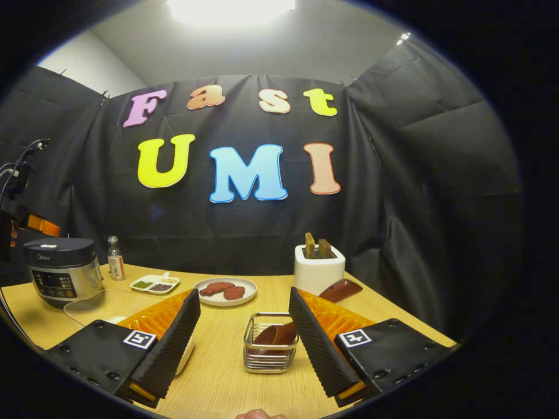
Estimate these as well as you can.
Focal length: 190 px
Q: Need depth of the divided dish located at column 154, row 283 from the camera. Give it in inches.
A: Roughly 19.4 in.
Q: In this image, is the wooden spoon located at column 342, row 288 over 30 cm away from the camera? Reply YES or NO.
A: NO.
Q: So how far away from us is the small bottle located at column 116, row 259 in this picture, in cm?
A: Roughly 46.5 cm.
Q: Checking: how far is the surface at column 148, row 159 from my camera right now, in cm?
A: Roughly 72.7 cm.
